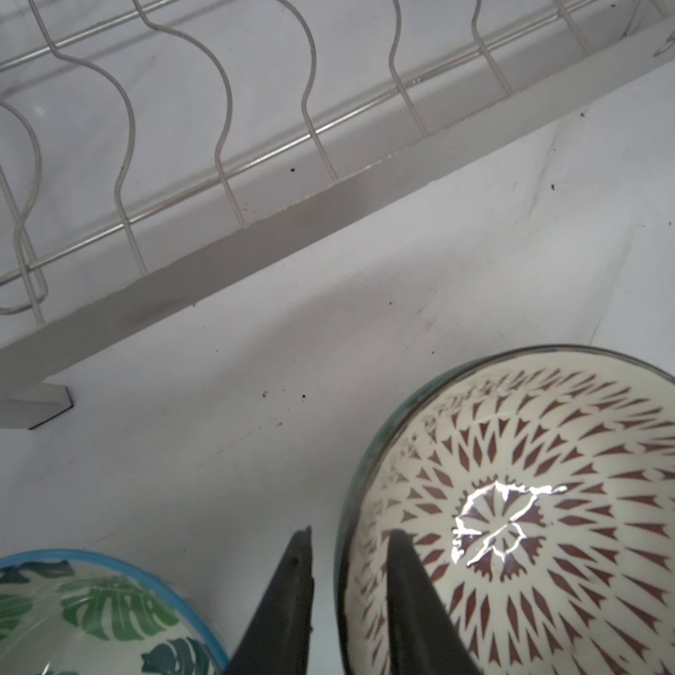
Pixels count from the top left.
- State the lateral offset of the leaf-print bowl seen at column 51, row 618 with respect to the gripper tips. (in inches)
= left by 4.2
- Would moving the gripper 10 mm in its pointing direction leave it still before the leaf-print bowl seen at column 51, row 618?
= Yep.
